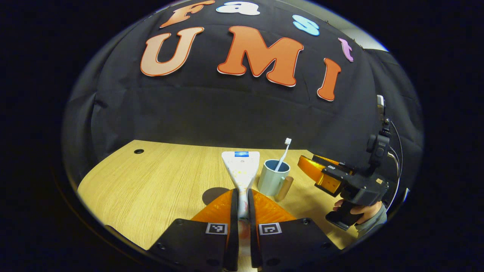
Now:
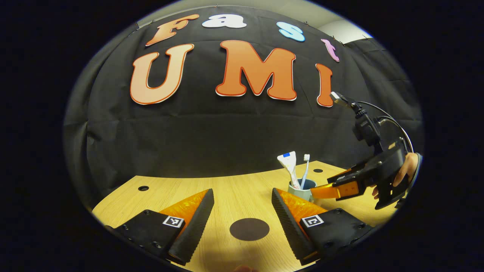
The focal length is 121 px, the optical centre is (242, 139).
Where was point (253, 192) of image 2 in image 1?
hidden
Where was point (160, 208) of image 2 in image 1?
[149, 170]
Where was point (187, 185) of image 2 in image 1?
[179, 151]
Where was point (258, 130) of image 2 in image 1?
[251, 109]
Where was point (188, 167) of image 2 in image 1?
[182, 135]
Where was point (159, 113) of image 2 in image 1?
[163, 83]
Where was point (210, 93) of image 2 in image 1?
[212, 70]
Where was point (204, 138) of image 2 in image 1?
[200, 109]
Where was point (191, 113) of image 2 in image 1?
[192, 86]
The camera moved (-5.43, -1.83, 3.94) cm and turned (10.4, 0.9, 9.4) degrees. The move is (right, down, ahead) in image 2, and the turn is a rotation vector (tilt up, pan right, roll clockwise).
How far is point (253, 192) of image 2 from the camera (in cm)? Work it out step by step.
In image 1: hidden, so can't triangulate
Estimated depth ≈ 44.0 cm
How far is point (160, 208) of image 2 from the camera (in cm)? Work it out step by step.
In image 1: (149, 170)
Lens distortion: too large to triangulate
Estimated depth ≈ 27.6 cm
